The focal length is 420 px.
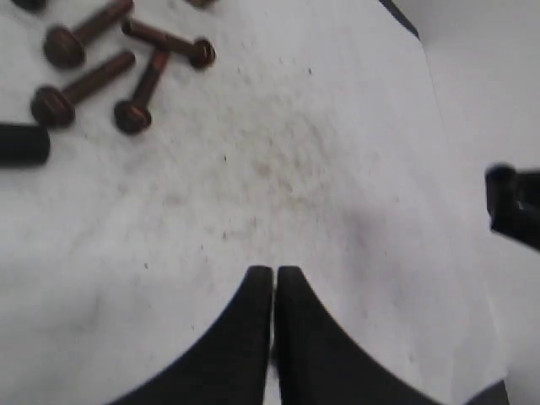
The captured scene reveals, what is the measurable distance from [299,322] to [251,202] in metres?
0.223

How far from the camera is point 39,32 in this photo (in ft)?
0.693

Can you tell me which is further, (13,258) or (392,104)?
(392,104)

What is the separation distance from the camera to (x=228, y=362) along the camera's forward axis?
0.070 metres

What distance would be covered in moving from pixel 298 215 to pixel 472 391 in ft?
1.310

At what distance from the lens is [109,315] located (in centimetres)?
20.3

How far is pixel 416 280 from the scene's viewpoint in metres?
0.506

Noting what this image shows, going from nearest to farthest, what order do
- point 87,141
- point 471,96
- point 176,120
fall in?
point 87,141 < point 176,120 < point 471,96

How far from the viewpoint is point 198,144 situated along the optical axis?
11.02 inches

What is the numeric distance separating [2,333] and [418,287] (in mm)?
447

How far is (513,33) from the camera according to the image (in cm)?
75.4

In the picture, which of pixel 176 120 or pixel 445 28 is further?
pixel 445 28

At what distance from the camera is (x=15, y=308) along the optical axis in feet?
0.569

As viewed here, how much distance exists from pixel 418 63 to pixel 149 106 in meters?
0.674

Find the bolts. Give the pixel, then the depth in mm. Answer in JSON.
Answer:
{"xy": [94, 71], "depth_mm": 222}

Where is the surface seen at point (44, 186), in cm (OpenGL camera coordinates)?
(-10.5, -0.1, -19.4)

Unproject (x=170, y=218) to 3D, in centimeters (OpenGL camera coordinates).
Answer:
(-5.9, -2.0, -24.6)

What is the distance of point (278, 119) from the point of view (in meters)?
0.364
